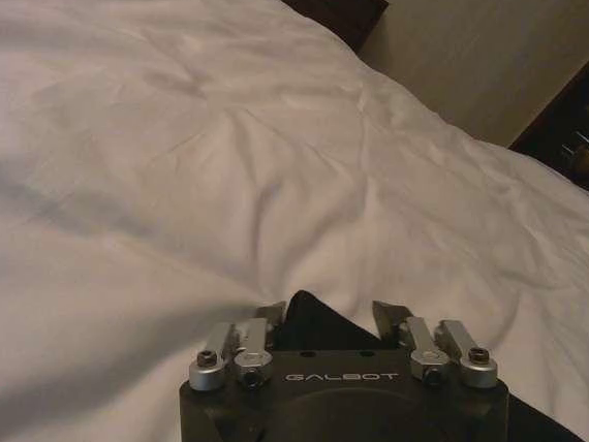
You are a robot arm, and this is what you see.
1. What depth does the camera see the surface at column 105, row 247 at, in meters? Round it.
Close to 0.17 m.
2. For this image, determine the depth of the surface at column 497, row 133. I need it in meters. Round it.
Estimated at 3.37 m.
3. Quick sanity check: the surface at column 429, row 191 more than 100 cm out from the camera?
No.
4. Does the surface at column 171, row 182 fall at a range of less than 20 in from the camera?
Yes.
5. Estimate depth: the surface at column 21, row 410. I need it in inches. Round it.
It's 4 in away.
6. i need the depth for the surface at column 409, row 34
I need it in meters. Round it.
The surface at column 409, row 34 sits about 3.10 m away.
